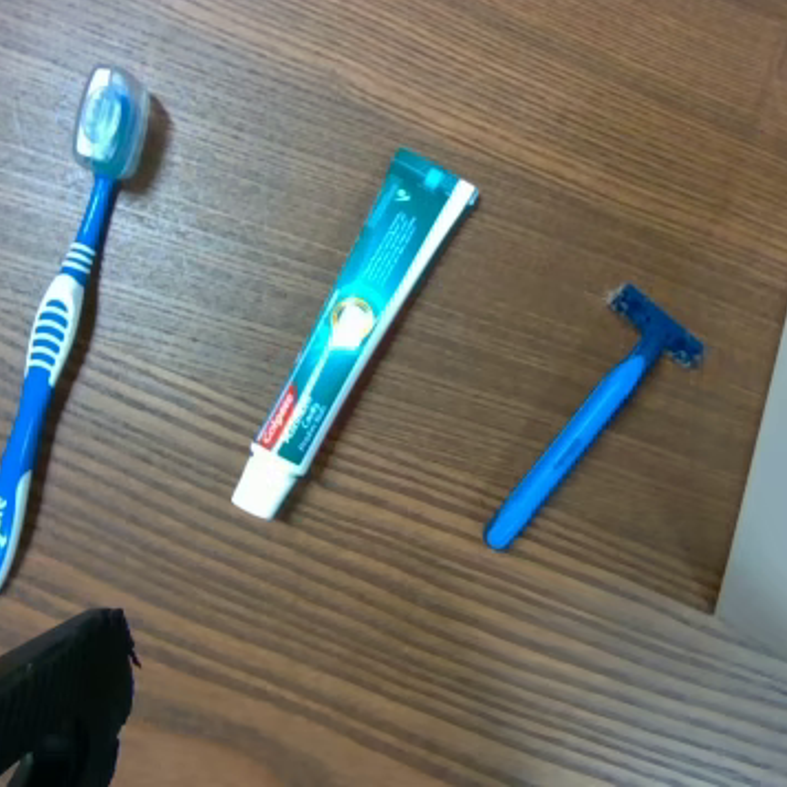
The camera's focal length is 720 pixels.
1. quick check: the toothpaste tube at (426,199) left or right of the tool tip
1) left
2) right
1
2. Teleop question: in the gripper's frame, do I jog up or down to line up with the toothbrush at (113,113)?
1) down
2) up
2
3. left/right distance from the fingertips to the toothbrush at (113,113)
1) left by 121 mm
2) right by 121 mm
1
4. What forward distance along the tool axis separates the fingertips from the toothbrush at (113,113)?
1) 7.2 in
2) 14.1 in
1
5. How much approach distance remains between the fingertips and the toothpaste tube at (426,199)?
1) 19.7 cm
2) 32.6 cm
1
